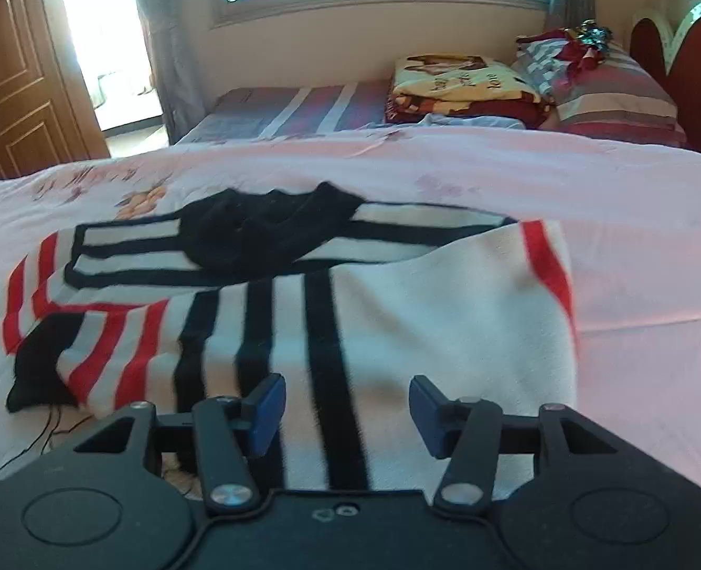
the surface at [511, 345] ↔ the surface at [415, 88] distance (centimetres): 111.9
closer: the surface at [186, 446] or the surface at [363, 70]: surface at [186, 446]
which farther the surface at [511, 345] or the surface at [415, 88]: surface at [415, 88]
Distance (the surface at [363, 70], the surface at [87, 137]) (centimetres): 184.8
closer to viewer the surface at [87, 137] vs the surface at [224, 29]: surface at [224, 29]
